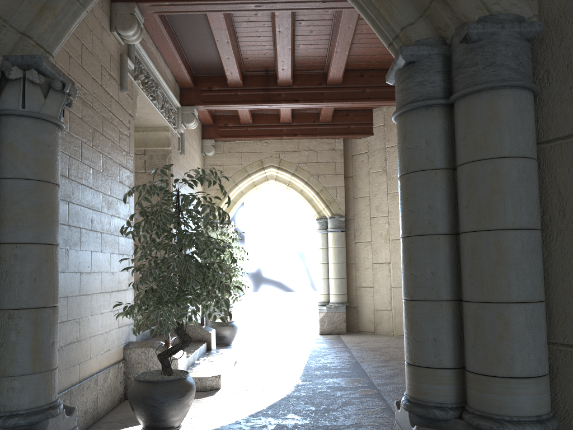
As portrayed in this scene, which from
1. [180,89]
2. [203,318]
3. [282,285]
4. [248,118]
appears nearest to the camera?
[203,318]

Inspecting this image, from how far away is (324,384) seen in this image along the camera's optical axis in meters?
4.09

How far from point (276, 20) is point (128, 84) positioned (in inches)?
55.6

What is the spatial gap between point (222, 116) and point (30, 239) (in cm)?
593

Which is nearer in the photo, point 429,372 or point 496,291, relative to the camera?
point 496,291

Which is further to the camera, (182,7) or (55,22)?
(182,7)

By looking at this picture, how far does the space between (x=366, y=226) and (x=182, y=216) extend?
14.5ft

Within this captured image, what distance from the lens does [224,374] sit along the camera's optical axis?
4260 mm

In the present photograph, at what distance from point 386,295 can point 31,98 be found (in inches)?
236

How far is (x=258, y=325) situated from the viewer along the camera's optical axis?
887 cm

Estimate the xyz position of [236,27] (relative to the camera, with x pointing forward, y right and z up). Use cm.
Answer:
(486, -49, 206)

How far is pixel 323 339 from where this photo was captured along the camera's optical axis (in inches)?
270

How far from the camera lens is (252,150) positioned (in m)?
7.53

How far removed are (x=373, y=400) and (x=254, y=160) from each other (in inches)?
185

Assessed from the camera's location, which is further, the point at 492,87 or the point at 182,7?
the point at 182,7

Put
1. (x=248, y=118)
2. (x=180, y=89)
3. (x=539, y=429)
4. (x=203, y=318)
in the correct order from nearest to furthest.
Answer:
(x=539, y=429) → (x=203, y=318) → (x=180, y=89) → (x=248, y=118)

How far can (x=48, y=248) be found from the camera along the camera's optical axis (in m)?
1.83

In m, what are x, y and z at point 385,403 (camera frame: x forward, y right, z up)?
(3.47, 0.70, -1.16)

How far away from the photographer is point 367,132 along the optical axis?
291 inches

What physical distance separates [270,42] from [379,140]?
8.80ft

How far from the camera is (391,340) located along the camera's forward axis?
6.61 metres

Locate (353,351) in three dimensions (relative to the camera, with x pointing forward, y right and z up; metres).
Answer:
(5.72, 0.78, -1.31)

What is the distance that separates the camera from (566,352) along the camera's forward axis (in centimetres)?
162
